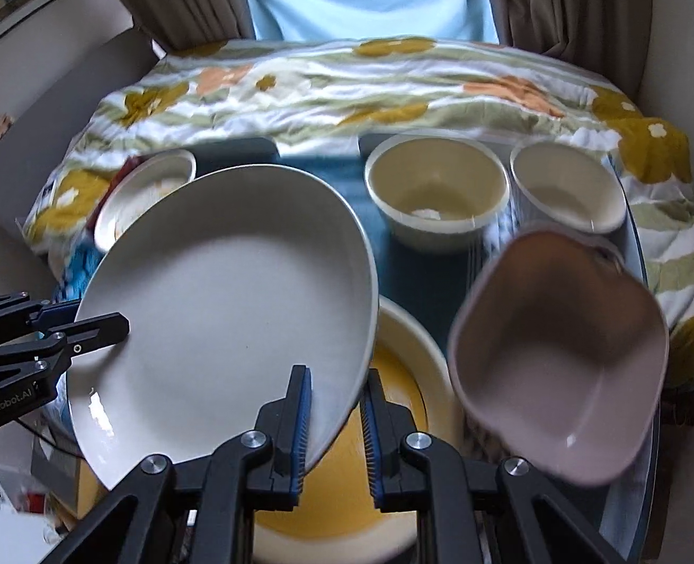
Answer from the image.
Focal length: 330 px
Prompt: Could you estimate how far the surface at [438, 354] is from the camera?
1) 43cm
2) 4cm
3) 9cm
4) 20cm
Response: 4

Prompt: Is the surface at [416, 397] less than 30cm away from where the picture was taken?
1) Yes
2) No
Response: 1

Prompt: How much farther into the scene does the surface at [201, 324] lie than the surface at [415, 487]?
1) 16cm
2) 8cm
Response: 2

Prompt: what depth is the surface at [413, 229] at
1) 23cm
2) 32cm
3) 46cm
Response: 1

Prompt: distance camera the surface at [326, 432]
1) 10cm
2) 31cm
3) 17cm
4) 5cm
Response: 1

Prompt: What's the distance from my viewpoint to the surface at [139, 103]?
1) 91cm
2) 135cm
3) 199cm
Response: 1

